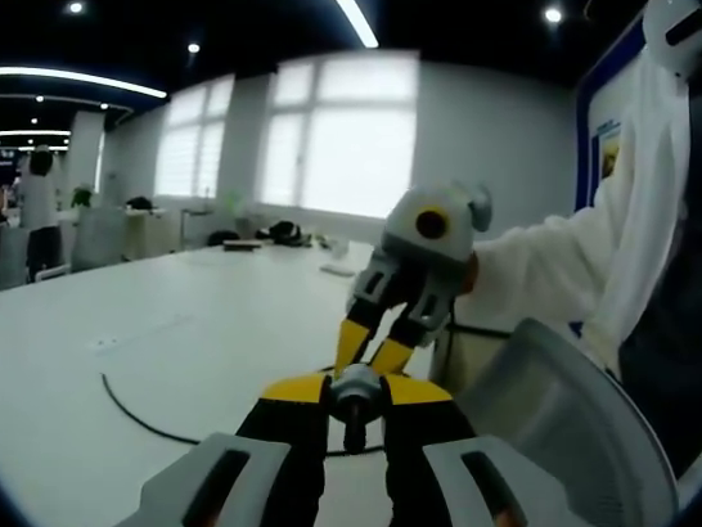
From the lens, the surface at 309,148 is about 2.55 m away.
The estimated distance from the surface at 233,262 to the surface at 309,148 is 1.82 m.
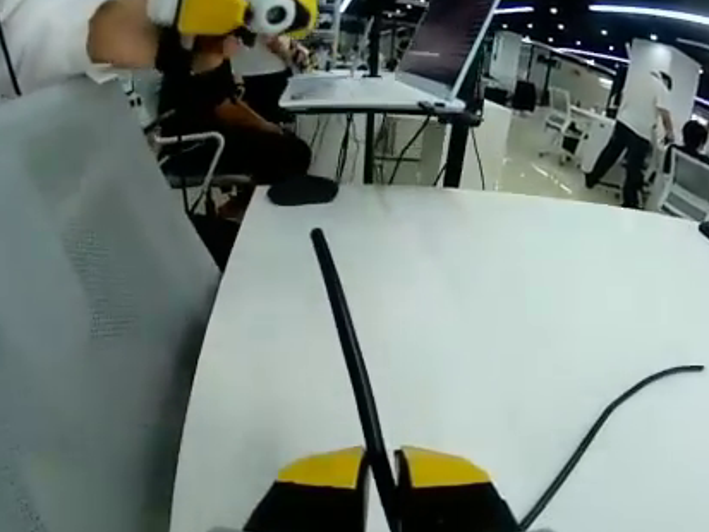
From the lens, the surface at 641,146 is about 2.41 m away.
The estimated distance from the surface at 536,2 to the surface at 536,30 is 0.58 m.
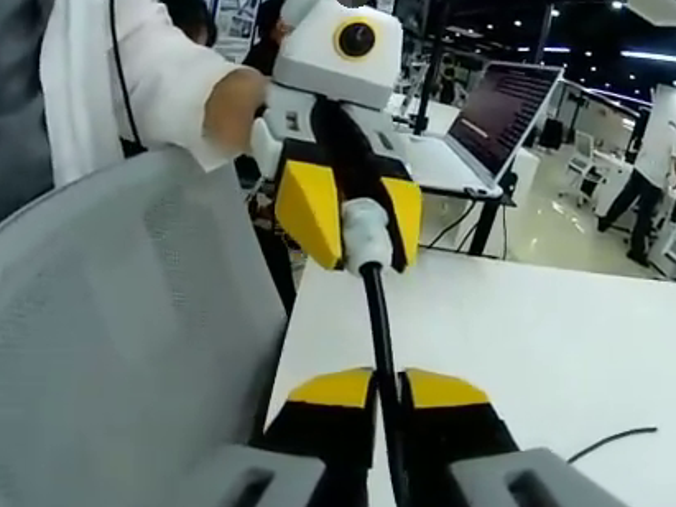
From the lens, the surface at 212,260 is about 0.32 m away.
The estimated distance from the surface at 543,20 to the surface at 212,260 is 0.72 m.
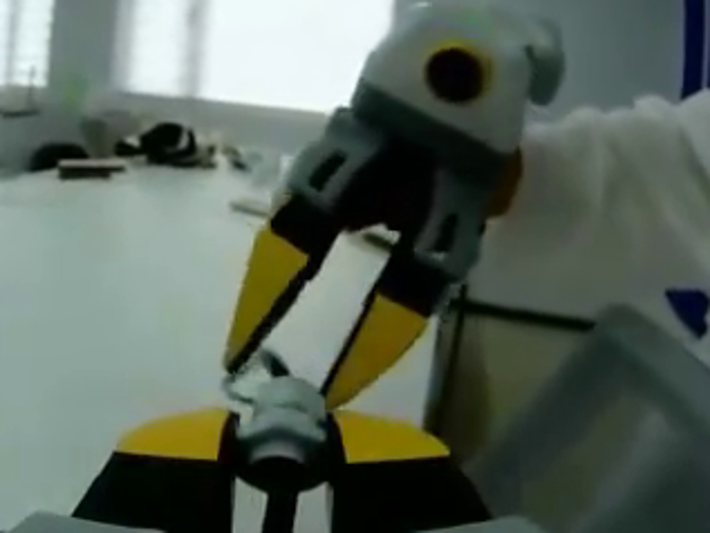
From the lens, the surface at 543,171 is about 0.28 m away.
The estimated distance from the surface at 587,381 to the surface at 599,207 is 0.11 m.
